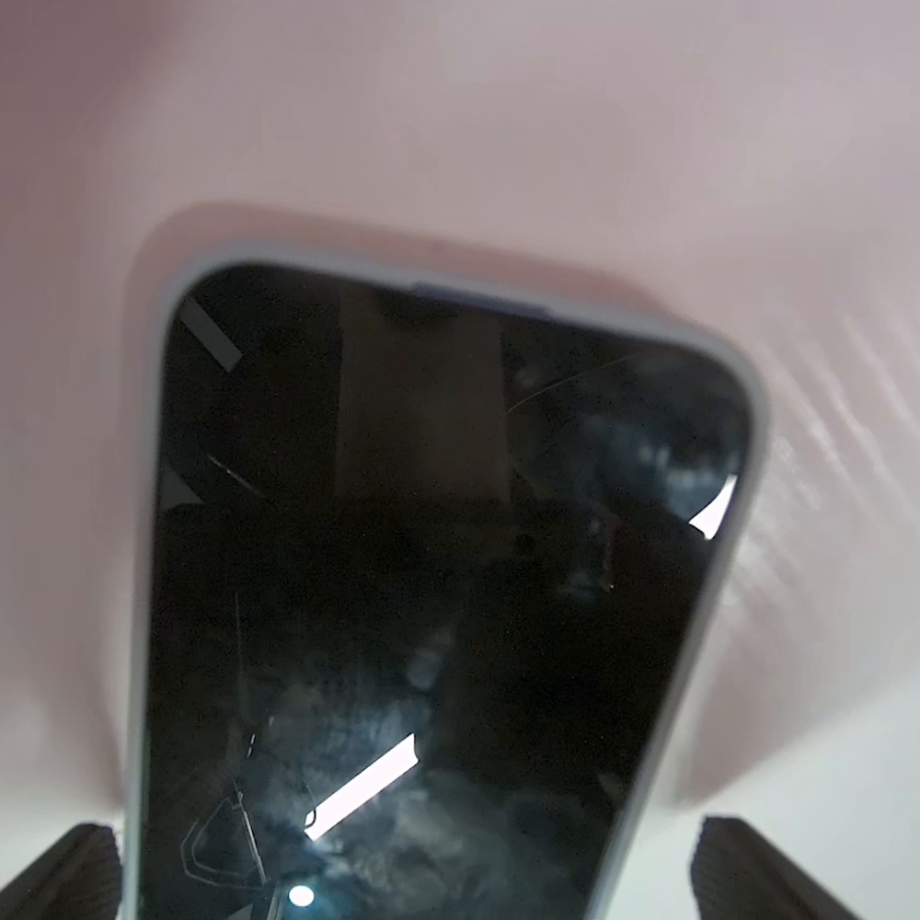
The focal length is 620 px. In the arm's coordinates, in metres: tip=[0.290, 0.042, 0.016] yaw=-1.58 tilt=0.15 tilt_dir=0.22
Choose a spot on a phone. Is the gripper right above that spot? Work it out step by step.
Phone: at (454, 468)
Going straight down, the gripper lands at: (402, 856)
Offset right in the picture: about 0.005 m
Offset up in the picture: about 0.058 m
Picture right, in the arm's axes = (cos(yaw), sin(yaw)) = (cos(-1.58), sin(-1.58)) = (-0.009, -1.000)
Picture up, in the arm's axes = (-sin(yaw), cos(yaw)) = (1.000, -0.009)
Move = offset right * picture right + offset up * picture up = 0.005 * (-0.009, -1.000) + 0.058 * (1.000, -0.009) = (0.058, -0.006) m
Target = tip + move = (0.290, 0.042) + (0.058, -0.006) = (0.348, 0.036) m
Distance to move = sqrt(0.058^2 + (-0.006)^2) = 0.058 m
Lined up (within 0.02 m)? 0.058 >= 0.02, so no
